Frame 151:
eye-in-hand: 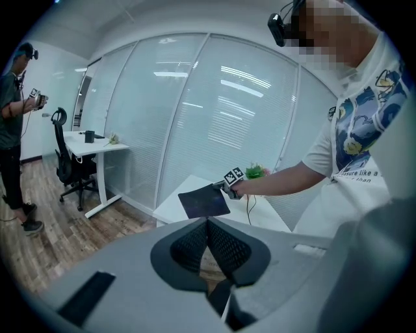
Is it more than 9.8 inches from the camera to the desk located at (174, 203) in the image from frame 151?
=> yes
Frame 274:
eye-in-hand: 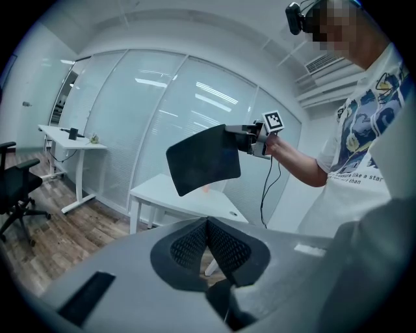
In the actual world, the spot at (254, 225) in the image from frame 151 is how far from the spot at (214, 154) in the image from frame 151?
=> about 26.6 inches
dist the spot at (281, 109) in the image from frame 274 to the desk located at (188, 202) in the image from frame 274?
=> about 79.3 inches
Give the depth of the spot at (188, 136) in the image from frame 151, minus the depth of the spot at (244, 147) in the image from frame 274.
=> 22.9 inches
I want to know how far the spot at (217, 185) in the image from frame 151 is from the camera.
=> about 22.1 inches
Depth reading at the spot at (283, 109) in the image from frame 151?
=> about 30.6 inches
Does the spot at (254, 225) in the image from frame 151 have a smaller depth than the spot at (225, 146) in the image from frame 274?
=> no
